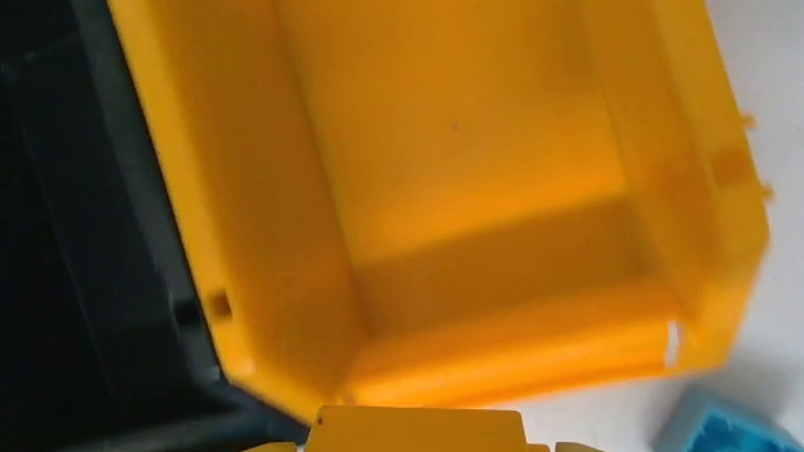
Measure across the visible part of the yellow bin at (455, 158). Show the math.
Actual span ≈ 12.2 cm
Edge pixels: (165, 180), (742, 127)
Span in the image = √((742 − 165)² + (180 − 127)²) = 579 px
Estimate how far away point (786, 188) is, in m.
0.172
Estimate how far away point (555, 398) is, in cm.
19.8
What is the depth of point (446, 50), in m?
0.184
